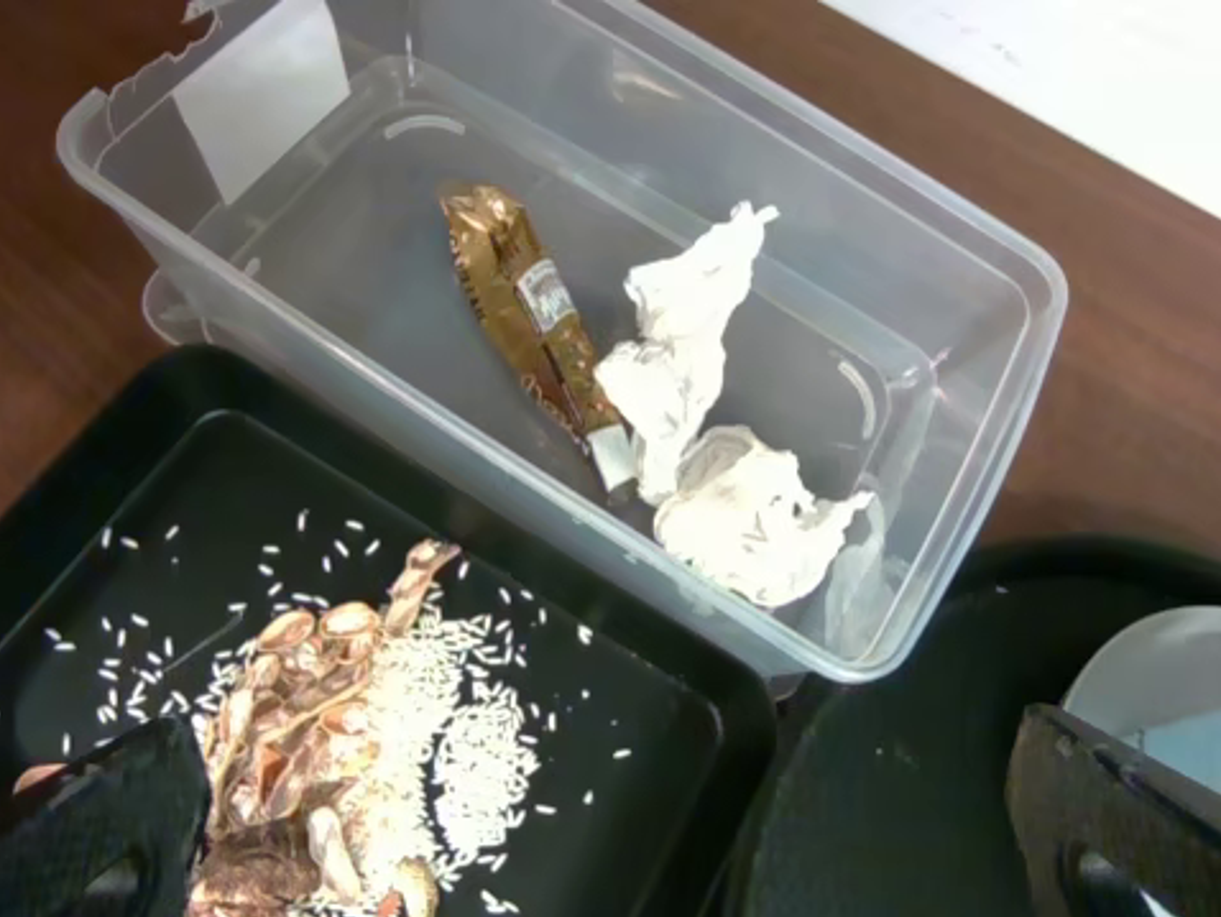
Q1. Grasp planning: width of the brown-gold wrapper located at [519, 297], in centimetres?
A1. 3.8 centimetres

